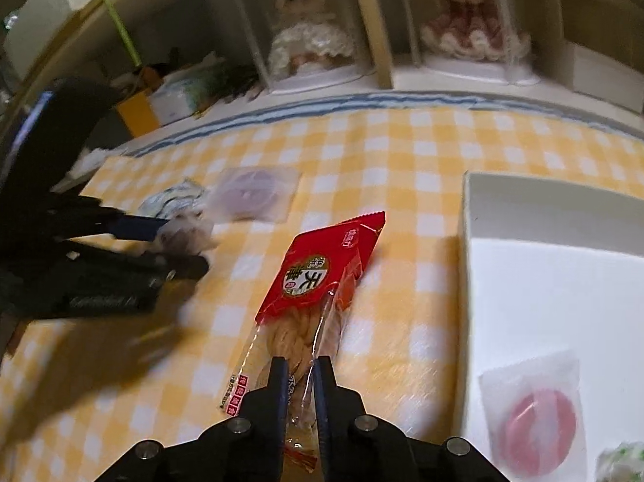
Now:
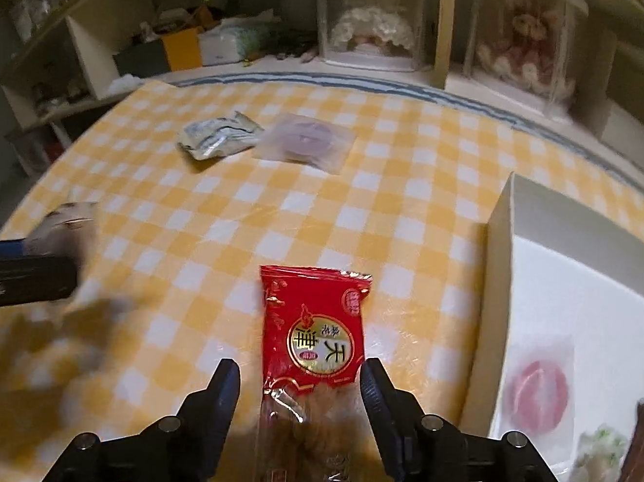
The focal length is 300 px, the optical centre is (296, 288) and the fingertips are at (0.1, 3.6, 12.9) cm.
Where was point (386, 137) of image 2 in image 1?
[333, 165]
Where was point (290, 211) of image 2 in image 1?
[240, 279]
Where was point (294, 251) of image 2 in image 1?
[247, 323]
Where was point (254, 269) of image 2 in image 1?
[213, 348]
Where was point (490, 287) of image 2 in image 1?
[462, 315]
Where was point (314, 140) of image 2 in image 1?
[255, 192]
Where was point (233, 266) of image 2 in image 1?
[193, 347]
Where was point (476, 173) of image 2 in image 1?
[436, 177]
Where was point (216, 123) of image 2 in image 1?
[162, 197]
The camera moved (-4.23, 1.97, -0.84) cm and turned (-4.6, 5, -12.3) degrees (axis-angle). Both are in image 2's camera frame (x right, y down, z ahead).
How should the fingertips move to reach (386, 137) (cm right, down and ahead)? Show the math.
Match in image 1: (333, 165)
Lens distortion: too large to triangulate
Estimated depth: about 20.9 cm
Right of the camera: about 7.2 cm
Down from the camera: about -12.0 cm
From the fingertips = (right, down, depth) - fingertips = (7.2, -12.0, 20.9) - (0.1, 3.6, 12.9) = (7.1, -15.6, 8.0) cm
If I closed now, would that point be between the fingertips? no
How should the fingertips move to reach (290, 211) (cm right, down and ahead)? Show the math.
Match in image 1: (240, 279)
Lens distortion: small
With the camera's turn undone = (240, 279) rotated by (4.6, -5, 12.3) degrees = (218, 240)
Shift in x = 218 - 290 = -72 px
Pixels from centre = 218 - 296 = -78 px
Depth = (focal length * move right - pixels from centre * move ahead) / shift = (300 * (-4.23) - (-78) * (-0.84)) / (-72) = (-1269 - 65.52) / (-72) = -1334.52 / (-72) = 18.5 cm
Right of the camera = (x - centre x) * depth / focal length = (290 - 296) * 18.5 / 300 = -0.4 cm
Down from the camera = (y - centre y) * depth / focal length = (211 - 288) * 18.5 / 300 = -4.7 cm
From the fingertips = (right, down, depth) - fingertips = (-0.4, -4.7, 18.5) - (0.1, 3.6, 12.9) = (-0.5, -8.3, 5.6) cm
If I closed now, would that point be between the fingertips? no
